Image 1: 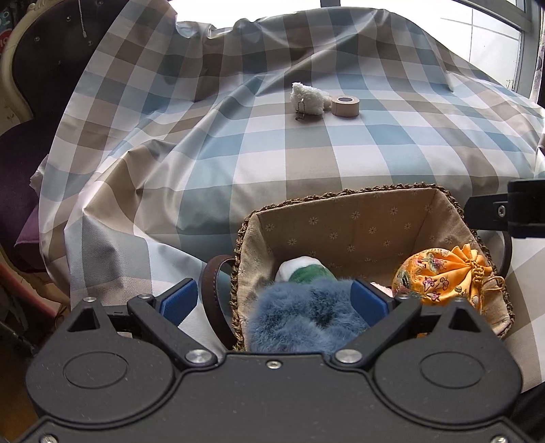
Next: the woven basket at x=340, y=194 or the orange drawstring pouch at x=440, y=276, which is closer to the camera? The orange drawstring pouch, by the look of it.
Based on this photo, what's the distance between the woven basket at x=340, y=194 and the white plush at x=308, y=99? I'd say 19.7 cm.
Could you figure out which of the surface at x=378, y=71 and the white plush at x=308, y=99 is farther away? The surface at x=378, y=71 lies farther out.
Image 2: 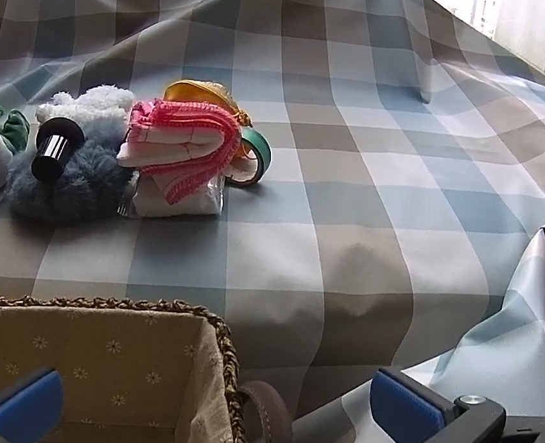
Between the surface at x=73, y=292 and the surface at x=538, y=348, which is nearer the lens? The surface at x=538, y=348.
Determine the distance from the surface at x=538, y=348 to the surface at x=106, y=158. Just about 29.2 cm.
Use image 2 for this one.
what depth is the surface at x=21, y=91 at About 51.4 cm.
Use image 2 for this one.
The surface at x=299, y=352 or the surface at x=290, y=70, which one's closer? I'd say the surface at x=299, y=352.
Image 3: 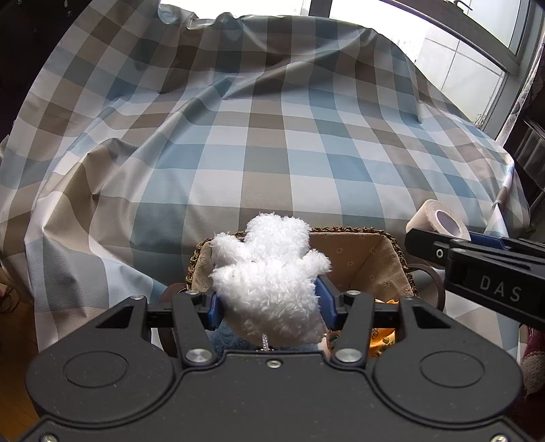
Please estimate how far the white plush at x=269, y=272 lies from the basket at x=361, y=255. Somewhere around 21.6 cm.
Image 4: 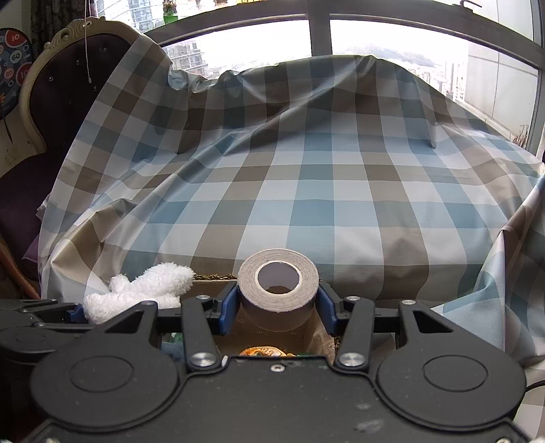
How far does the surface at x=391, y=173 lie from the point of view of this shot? Around 43.2 cm.
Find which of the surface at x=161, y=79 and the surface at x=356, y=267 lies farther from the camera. the surface at x=161, y=79
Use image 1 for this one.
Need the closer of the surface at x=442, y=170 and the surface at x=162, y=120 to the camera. The surface at x=442, y=170 sits closer.
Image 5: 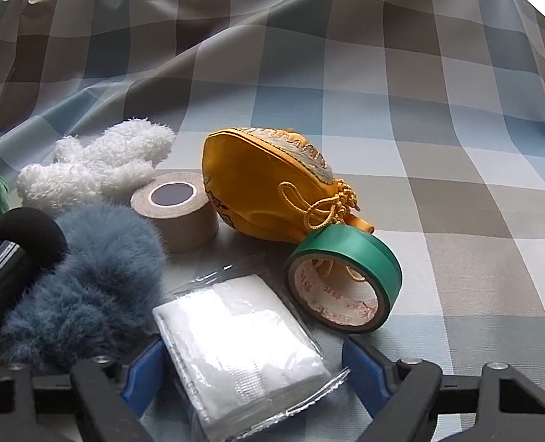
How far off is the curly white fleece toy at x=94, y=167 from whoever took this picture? It's roughly 21.5 cm from the lens.
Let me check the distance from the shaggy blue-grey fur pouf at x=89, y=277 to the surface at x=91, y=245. Best guess: 1.3 cm.
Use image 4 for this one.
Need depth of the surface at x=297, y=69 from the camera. I'd estimate 58.3 cm.
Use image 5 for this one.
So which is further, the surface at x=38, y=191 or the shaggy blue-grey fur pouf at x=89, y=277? I'd go with the surface at x=38, y=191.
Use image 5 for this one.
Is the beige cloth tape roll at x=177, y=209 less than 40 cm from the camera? yes
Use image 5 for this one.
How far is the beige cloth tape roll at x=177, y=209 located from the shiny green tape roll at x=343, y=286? It comes to 9.4 cm.
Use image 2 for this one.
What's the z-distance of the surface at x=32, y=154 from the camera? The surface at x=32, y=154 sits about 33.0 cm away.
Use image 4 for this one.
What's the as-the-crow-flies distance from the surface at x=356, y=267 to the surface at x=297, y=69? About 54.5 cm, straight-line.
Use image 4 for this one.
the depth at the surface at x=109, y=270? The depth is 33.2 cm.
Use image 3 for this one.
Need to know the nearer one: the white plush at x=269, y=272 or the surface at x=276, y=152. That would be the white plush at x=269, y=272.
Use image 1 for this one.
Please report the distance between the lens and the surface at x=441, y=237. The surface at x=441, y=237 sits about 23.6 cm away.
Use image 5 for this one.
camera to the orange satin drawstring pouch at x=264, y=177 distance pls The orange satin drawstring pouch at x=264, y=177 sits about 16.5 cm away.
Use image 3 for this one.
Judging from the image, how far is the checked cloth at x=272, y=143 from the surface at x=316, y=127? I'd say 11.1 cm.
